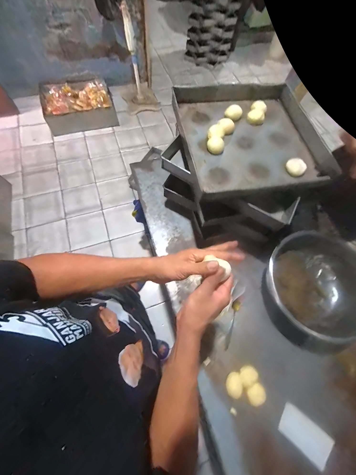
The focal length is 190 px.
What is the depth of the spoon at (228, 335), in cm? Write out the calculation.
Edges: (239, 297), (224, 349)
True size parallel to the image plane ≈ 19.5 cm
Size in pixels = √((239 - 224)² + (349 - 297)²) = 54 px
Distance = focal length × true size / size in pixels = 190 × 19.5 / 54 = 68.6 cm
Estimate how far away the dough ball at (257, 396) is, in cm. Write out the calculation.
Edges: (251, 385), (262, 405)
True size parallel to the image plane ≈ 7.0 cm
Size in pixels = √((262 - 251)² + (405 - 385)²) = 23 px
Distance = focal length × true size / size in pixels = 190 × 7.0 / 23 = 57.8 cm
